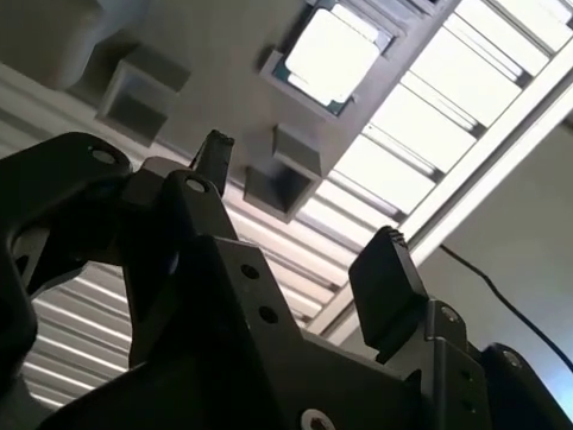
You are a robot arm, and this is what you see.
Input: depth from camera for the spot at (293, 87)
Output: 27.3 cm
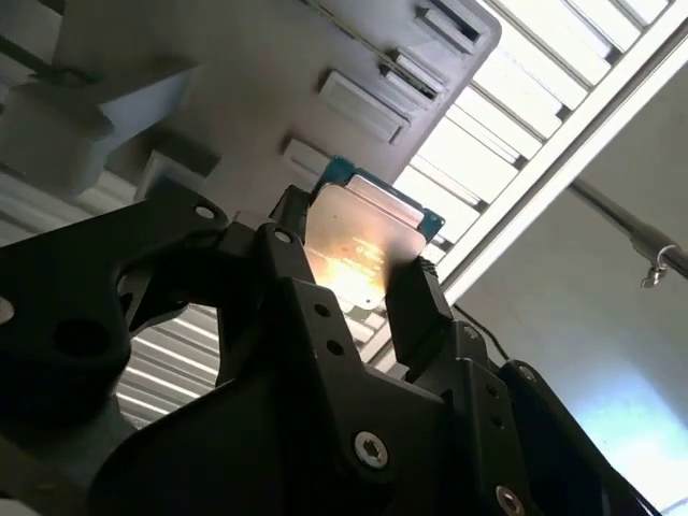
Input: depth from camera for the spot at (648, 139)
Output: 114.1 cm
